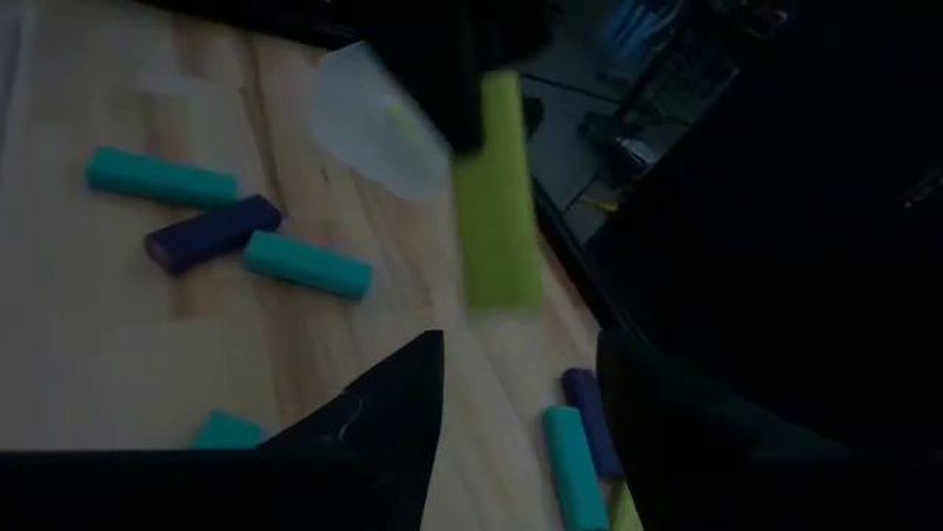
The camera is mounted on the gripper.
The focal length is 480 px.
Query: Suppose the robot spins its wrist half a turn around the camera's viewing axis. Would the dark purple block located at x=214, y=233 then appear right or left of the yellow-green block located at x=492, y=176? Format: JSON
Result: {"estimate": "right"}
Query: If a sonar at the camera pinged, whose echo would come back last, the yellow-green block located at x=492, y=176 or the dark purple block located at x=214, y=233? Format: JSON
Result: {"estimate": "the dark purple block"}
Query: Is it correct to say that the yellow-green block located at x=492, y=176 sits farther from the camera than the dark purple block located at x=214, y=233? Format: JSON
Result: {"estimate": "no"}
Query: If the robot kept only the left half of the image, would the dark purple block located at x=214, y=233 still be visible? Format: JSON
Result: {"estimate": "yes"}
